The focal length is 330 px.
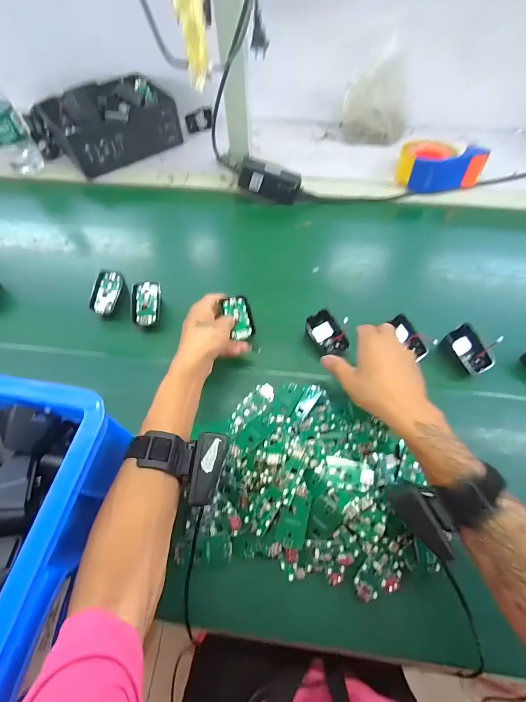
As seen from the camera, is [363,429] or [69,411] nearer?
[69,411]

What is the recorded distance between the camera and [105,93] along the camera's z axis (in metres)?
0.71

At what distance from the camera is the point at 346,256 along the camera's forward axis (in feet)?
3.27

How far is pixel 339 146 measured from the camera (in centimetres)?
75.0

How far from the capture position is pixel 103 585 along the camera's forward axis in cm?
25.3

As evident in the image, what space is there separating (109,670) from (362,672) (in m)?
0.36

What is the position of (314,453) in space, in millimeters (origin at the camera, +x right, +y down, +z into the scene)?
(62, 123, 397)

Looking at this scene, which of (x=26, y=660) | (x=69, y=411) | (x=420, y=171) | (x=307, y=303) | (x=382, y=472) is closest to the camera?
(x=26, y=660)

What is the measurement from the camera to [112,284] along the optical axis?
1.741ft

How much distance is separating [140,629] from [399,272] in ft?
3.17

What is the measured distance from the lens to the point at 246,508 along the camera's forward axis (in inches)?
14.97

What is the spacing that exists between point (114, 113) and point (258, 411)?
2.382ft

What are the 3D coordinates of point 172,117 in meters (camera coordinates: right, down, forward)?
(-0.198, -0.508, 0.717)

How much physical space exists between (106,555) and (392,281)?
0.95 meters

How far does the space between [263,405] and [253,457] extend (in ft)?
0.24

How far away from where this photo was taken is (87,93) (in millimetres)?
695

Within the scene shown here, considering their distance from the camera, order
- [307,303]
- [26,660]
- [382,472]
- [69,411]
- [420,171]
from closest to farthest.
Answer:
[26,660] → [69,411] → [382,472] → [420,171] → [307,303]

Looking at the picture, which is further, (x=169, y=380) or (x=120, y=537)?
(x=169, y=380)

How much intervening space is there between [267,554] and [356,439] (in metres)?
0.17

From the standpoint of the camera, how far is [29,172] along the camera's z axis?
2.411 ft

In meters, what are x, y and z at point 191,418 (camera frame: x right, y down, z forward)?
(-0.079, 0.075, 0.363)

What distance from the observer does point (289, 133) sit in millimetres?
751

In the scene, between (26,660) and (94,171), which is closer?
(26,660)
